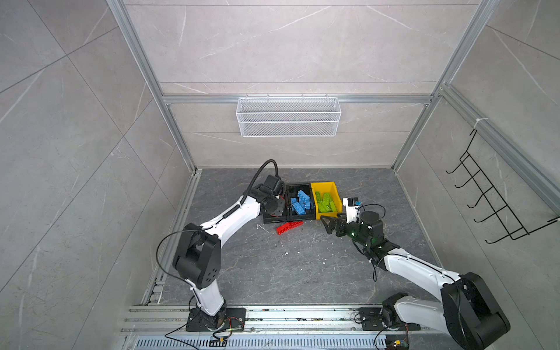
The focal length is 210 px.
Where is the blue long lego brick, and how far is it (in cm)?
(301, 211), 99.7 cm
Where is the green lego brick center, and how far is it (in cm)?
(323, 206), 103.4 cm
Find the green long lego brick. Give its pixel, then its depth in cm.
(326, 197), 105.1 cm
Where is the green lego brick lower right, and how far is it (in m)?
(332, 207), 1.019 m
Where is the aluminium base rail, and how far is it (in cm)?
(144, 327), 73.5 cm
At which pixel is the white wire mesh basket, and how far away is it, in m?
(255, 119), 0.903 m
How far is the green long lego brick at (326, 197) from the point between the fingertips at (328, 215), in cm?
20.7
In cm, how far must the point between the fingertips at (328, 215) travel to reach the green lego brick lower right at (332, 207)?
17.3
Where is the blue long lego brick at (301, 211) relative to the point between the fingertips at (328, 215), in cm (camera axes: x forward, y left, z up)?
14.2, 10.1, -0.3
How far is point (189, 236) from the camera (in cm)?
48.1
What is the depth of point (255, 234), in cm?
96.7
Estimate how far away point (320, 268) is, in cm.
87.3
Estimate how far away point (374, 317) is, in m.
0.75
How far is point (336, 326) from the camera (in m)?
0.74
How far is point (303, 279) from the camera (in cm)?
84.3
